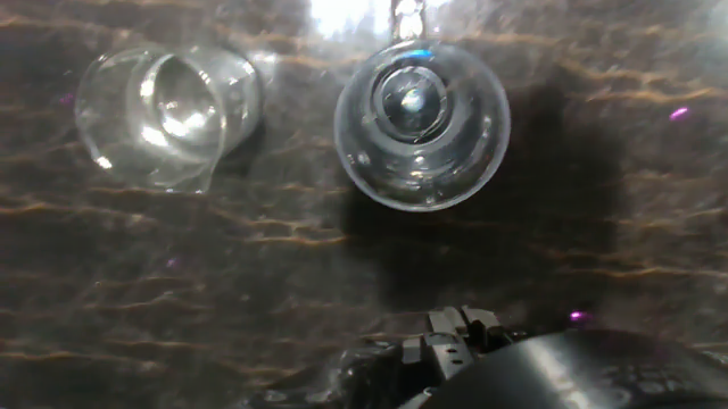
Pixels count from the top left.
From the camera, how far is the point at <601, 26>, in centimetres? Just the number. 37.3
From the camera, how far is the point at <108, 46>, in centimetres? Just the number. 38.7
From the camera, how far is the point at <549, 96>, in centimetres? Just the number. 38.9
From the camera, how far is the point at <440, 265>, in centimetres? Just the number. 43.7
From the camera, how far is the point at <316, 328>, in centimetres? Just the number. 46.4
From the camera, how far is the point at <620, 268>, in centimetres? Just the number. 43.0
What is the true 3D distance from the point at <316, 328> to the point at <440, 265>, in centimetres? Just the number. 12.7
